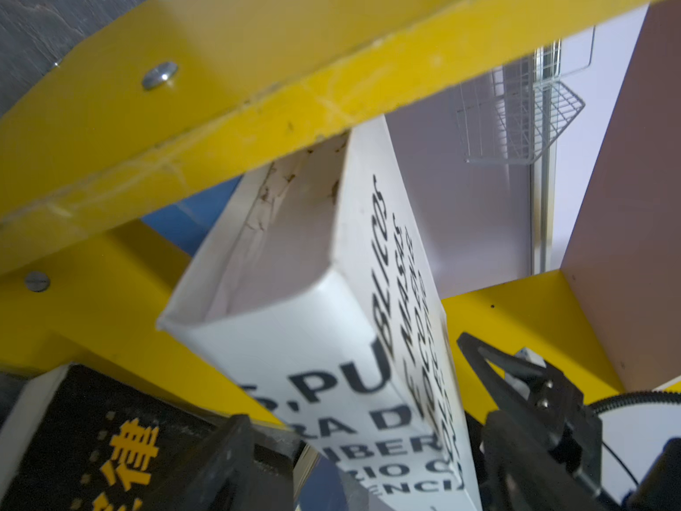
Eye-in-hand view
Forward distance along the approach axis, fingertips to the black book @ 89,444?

2.4 cm

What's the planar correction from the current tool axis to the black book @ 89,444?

12.0 cm left, then 4.0 cm down

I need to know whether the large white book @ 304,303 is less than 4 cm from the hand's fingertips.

no

